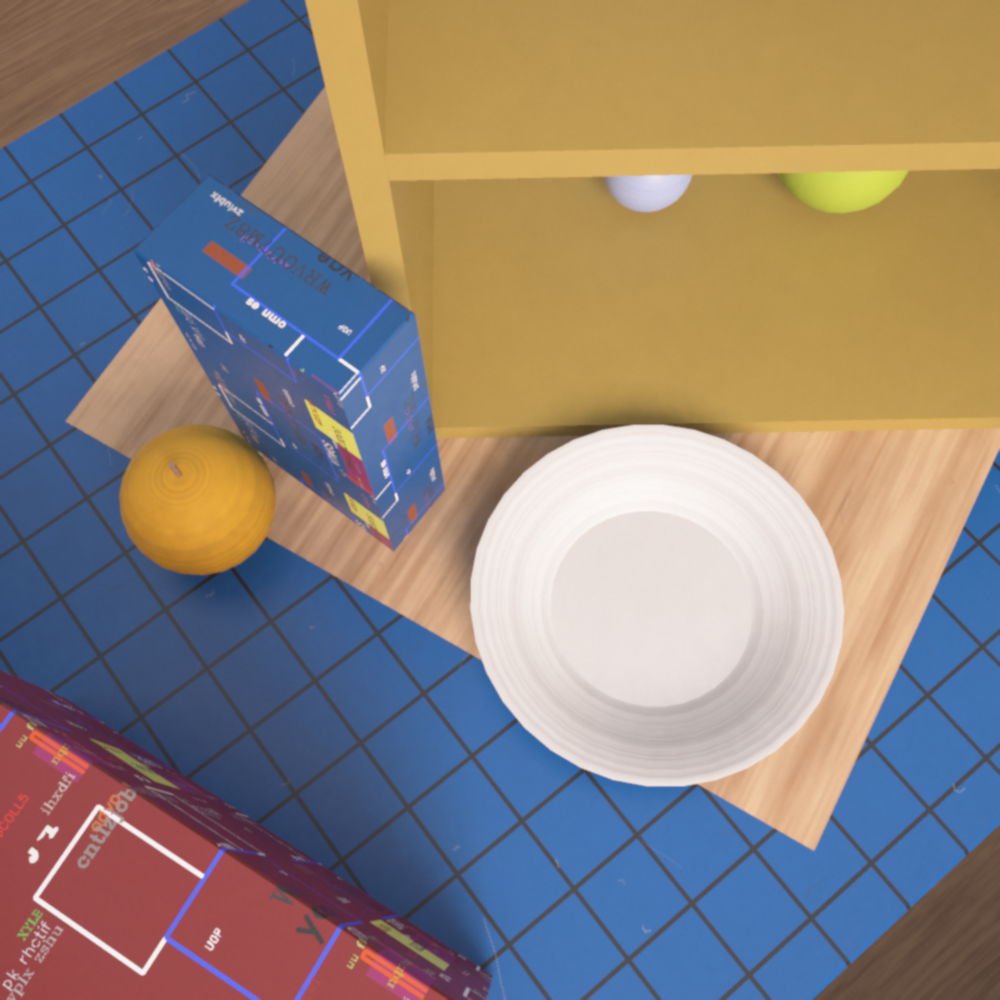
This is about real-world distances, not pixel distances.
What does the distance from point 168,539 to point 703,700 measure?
0.23 m

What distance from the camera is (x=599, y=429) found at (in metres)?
0.49

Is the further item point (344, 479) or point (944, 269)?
point (944, 269)

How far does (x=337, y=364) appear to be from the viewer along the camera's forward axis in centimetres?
33.5

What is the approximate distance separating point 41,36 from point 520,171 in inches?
61.75

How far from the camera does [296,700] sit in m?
0.46

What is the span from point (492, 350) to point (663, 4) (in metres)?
0.20

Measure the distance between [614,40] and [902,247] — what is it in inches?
9.92

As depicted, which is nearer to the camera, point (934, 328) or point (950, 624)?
point (950, 624)

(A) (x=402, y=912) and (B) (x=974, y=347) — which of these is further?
(B) (x=974, y=347)

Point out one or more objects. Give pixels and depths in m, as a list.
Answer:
- box (302, 357): 0.336 m

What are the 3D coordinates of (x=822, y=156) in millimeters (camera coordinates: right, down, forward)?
(92, -98, 311)

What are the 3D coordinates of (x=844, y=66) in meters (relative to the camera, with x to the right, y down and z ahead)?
(0.100, -0.126, 0.316)

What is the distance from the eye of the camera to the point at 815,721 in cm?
45.3

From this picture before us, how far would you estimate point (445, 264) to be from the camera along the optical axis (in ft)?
1.69

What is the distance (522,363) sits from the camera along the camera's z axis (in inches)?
19.61

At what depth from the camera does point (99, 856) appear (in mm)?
290

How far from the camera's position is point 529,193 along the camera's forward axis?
52.9 cm
